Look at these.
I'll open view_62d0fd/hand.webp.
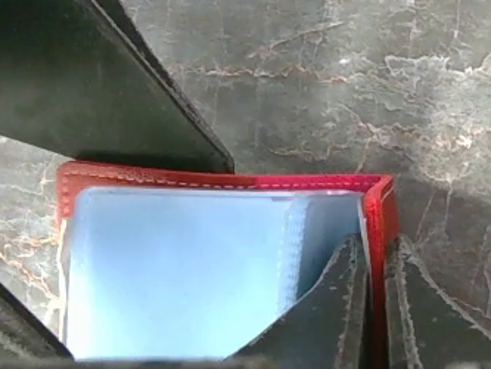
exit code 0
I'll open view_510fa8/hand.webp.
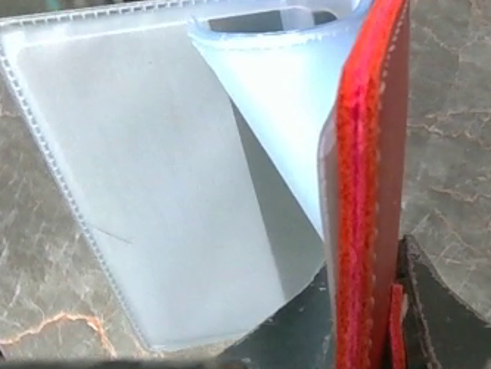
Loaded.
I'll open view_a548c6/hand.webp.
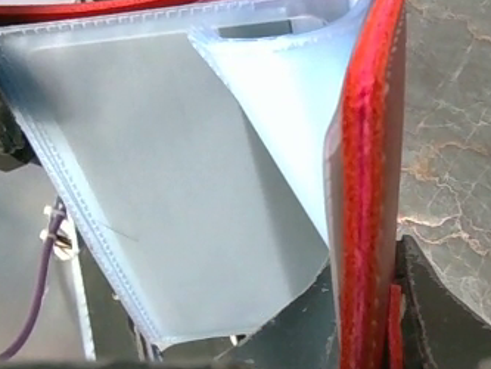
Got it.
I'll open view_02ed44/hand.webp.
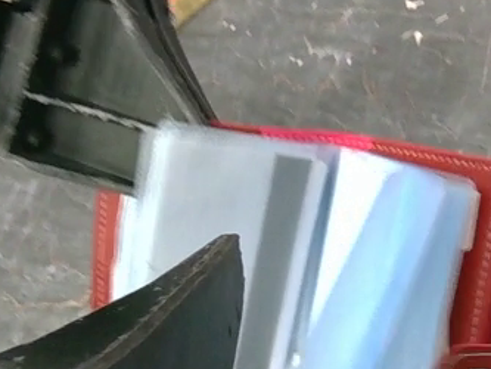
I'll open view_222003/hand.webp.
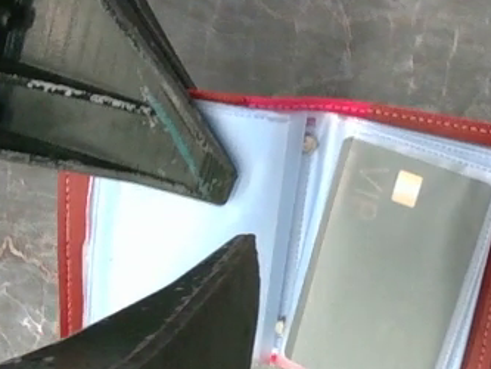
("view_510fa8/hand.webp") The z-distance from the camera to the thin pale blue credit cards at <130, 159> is 130 mm.
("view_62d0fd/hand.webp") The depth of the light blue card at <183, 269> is 163 mm.
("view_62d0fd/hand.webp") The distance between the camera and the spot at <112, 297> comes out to 172 mm.
